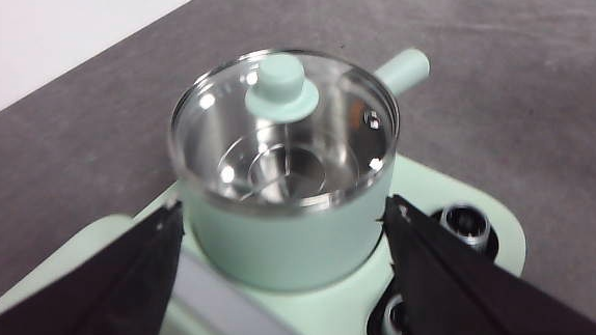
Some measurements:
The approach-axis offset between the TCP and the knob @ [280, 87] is 0.174 m.
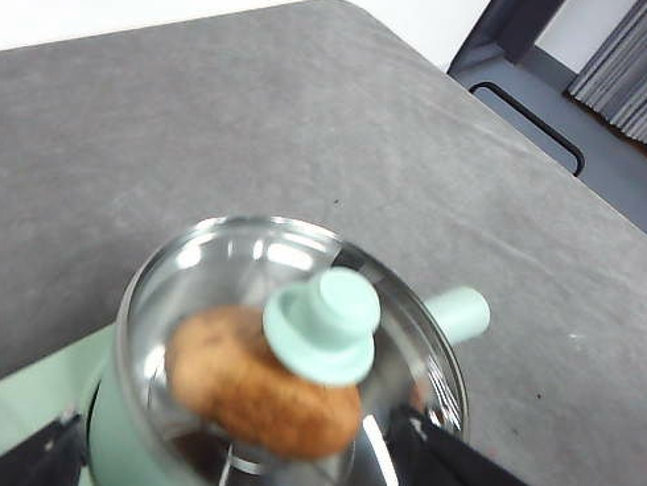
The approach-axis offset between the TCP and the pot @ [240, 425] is 0.104 m.
